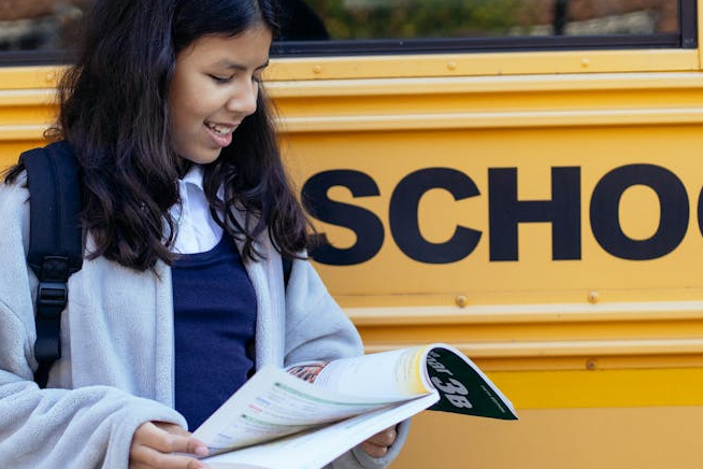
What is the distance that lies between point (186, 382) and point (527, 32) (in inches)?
33.0

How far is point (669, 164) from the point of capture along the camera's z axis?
5.44ft

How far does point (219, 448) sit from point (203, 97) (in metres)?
0.43

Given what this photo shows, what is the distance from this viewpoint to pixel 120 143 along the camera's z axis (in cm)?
125

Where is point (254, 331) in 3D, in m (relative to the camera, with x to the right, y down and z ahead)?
(-0.12, 0.12, 1.29)

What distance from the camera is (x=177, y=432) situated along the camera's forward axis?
3.63 feet

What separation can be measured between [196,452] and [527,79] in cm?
87

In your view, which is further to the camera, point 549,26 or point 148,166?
point 549,26

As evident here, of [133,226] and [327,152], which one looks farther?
[327,152]

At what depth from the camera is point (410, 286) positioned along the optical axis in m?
1.68

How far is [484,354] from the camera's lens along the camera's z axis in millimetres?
1675

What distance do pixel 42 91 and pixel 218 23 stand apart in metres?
0.56

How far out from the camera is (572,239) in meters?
1.66

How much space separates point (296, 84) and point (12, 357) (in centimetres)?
72

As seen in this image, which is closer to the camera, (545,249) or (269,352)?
(269,352)

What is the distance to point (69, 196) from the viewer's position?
1208 millimetres

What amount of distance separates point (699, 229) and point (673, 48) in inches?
11.5

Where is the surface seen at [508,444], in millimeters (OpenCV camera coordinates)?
(257, 343, 1679)

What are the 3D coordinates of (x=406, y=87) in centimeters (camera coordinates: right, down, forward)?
(9, -23, 166)

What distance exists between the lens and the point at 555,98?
1660 mm

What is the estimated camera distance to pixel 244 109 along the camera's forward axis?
1279mm
